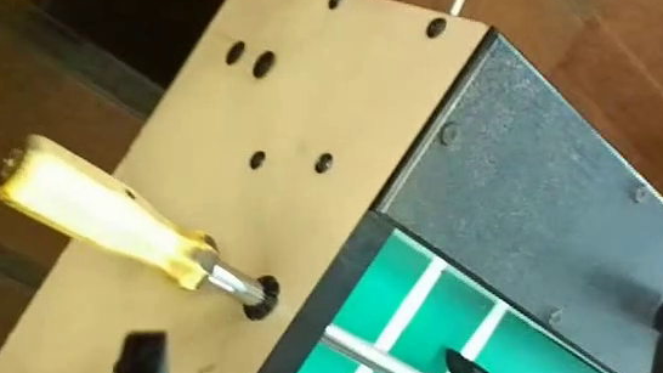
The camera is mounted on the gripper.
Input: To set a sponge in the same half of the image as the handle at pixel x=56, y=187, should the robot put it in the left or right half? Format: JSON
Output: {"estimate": "left"}
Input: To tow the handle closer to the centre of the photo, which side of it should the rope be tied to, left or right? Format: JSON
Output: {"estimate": "right"}
